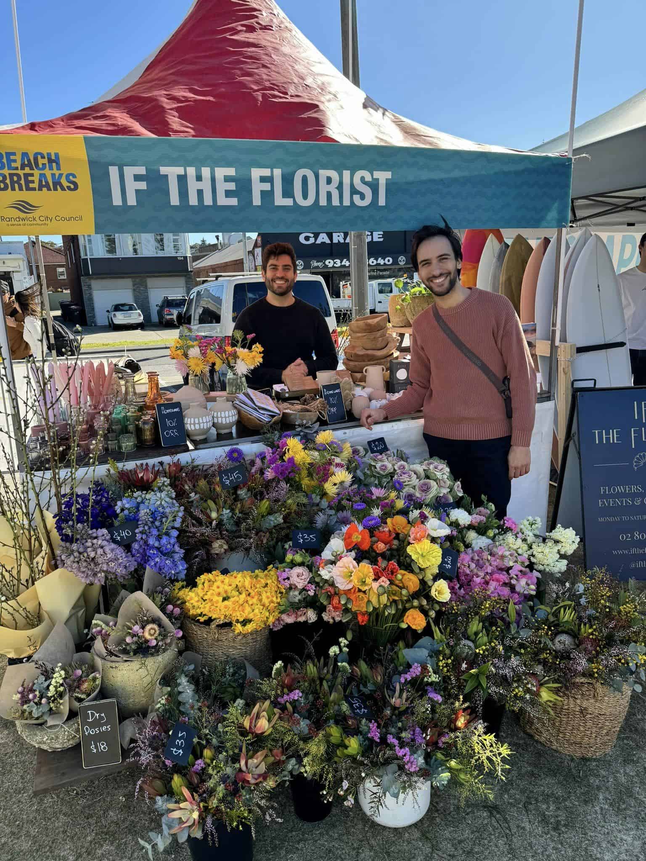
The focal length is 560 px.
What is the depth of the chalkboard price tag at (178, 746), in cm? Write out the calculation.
Endpoints: (186, 723), (173, 763)
Physical size ≈ 10.3 cm
Size in the image = √((186 − 173)² + (763 − 723)²) = 42 px
Distance from the camera = focal length × physical size ÷ size in the image = 560 × 10.3 ÷ 42 = 137.3 cm
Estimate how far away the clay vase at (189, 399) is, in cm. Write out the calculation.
Endpoints: (173, 400), (206, 400)
Physical size ≈ 14.8 cm
Size in the image = 206 − 173 = 33 px
Distance from the camera = focal length × physical size ÷ size in the image = 560 × 14.8 ÷ 33 = 251.2 cm
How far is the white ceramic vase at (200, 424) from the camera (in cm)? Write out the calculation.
Endpoints: (197, 402), (197, 442)
Physical size ≈ 17.0 cm
Size in the image = 442 − 402 = 40 px
Distance from the camera = focal length × physical size ÷ size in the image = 560 × 17.0 ÷ 40 = 238.0 cm
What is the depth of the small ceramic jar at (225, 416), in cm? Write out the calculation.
Endpoints: (223, 397), (223, 434)
Physical size ≈ 16.4 cm
Size in the image = 434 − 397 = 37 px
Distance from the camera = focal length × physical size ÷ size in the image = 560 × 16.4 ÷ 37 = 248.2 cm
